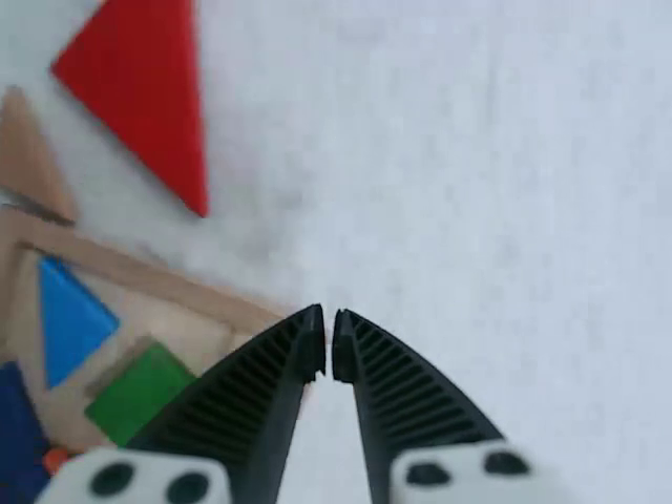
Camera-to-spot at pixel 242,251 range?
6.6 in
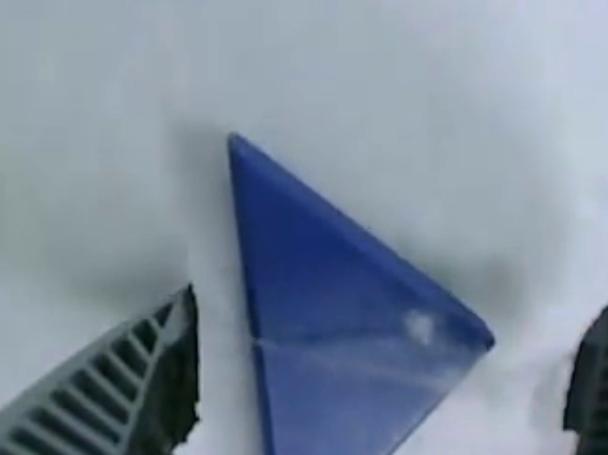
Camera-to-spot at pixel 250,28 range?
4.3 in
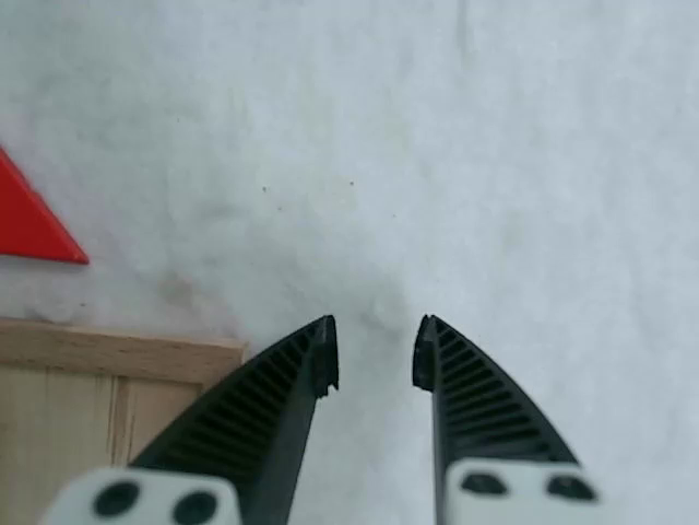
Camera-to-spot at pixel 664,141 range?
5.6 in
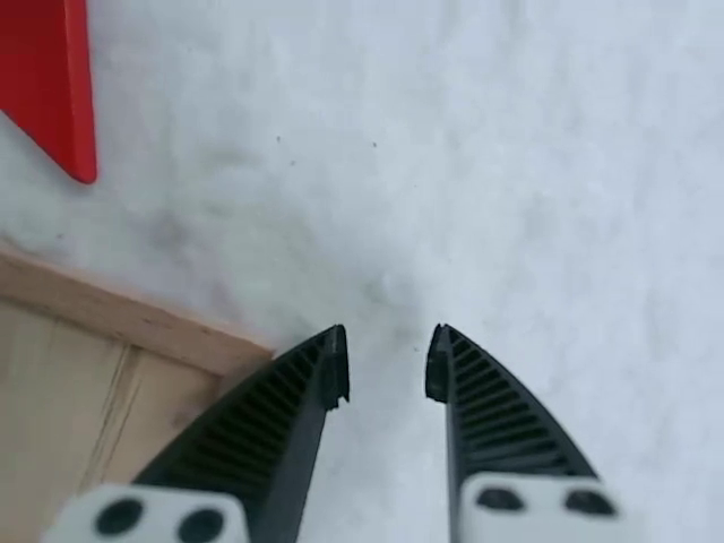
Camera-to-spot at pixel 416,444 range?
5.3 in
